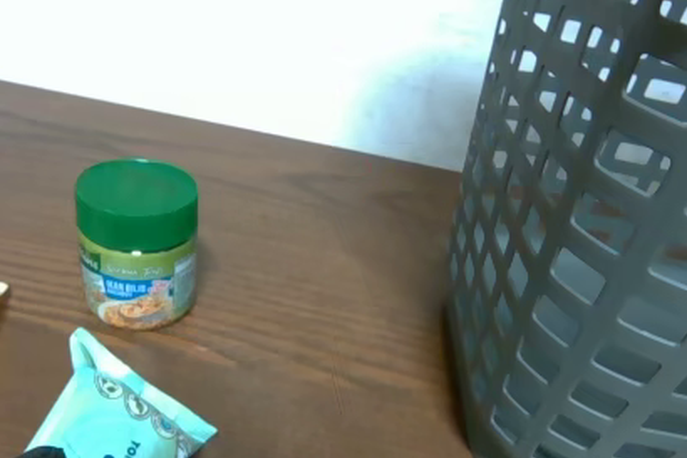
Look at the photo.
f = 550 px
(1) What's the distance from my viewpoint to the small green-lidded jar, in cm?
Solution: The depth is 29.7 centimetres.
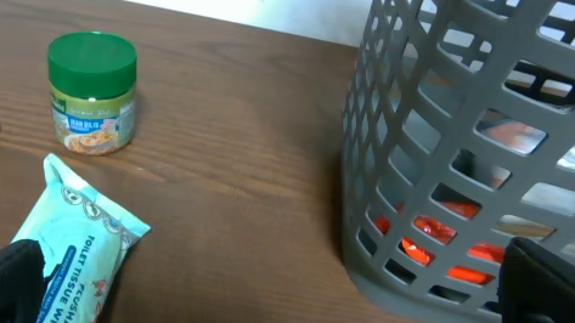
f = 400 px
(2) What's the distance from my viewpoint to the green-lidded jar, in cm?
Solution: The depth is 29.6 centimetres.
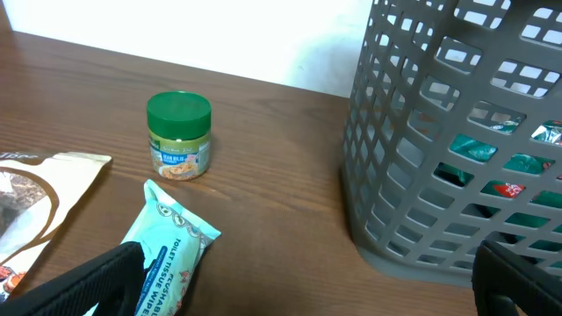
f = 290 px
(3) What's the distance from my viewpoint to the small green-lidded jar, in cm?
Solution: The depth is 29.7 centimetres.
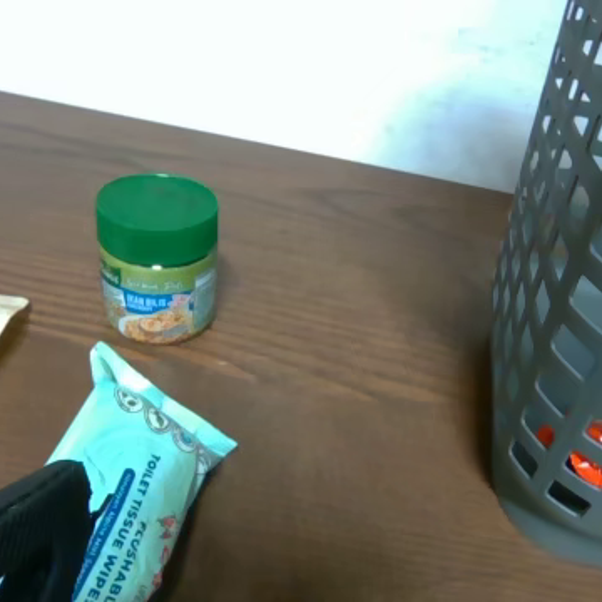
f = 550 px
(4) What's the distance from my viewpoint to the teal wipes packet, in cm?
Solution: The depth is 22.4 centimetres.
